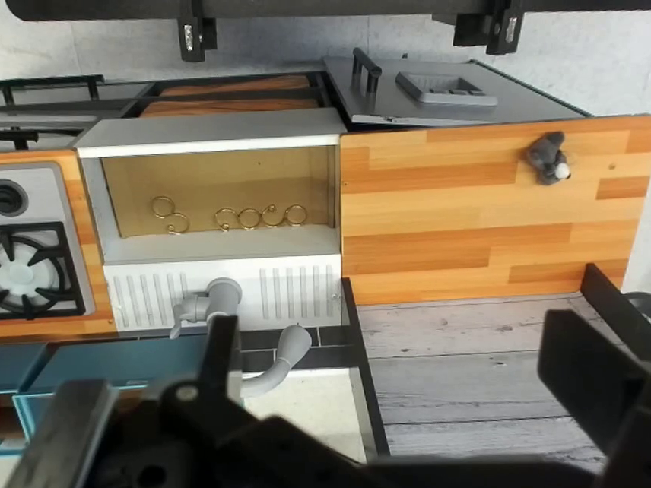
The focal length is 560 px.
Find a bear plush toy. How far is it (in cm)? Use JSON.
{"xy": [549, 159], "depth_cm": 72.2}
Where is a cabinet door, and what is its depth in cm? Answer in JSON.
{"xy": [446, 92], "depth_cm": 86.1}
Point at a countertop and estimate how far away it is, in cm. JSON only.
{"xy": [424, 205], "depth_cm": 77.2}
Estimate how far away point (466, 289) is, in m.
0.845
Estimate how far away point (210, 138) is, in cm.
74.7
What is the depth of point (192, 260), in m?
0.785
